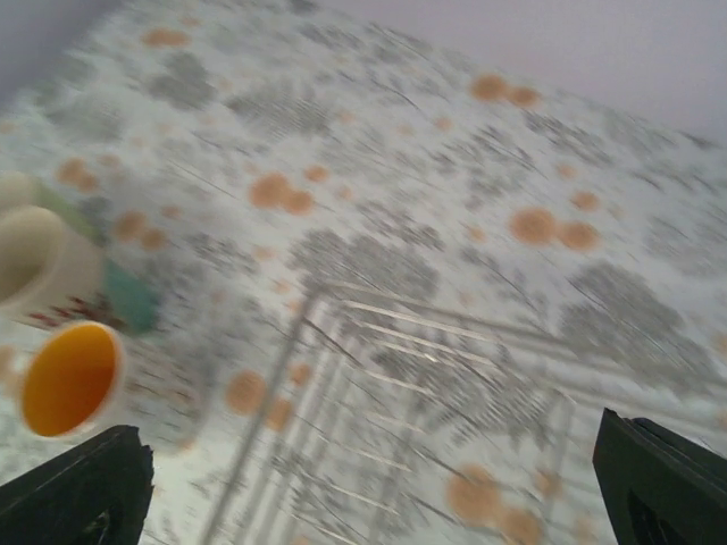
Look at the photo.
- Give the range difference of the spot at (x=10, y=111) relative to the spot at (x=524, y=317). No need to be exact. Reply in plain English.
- About 300 mm.
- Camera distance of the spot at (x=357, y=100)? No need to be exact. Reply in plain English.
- 569 mm, roughly.
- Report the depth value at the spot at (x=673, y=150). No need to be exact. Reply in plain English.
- 450 mm.
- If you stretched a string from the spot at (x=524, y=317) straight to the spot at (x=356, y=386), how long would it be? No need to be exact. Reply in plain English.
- Best guess: 157 mm.
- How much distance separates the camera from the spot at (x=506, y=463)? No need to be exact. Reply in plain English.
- 370 mm from the camera.
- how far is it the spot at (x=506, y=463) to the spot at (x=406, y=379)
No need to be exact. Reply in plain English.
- Approximately 103 mm.
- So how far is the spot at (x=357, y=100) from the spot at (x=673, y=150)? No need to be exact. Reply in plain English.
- roughly 332 mm
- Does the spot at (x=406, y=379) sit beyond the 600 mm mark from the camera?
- No.
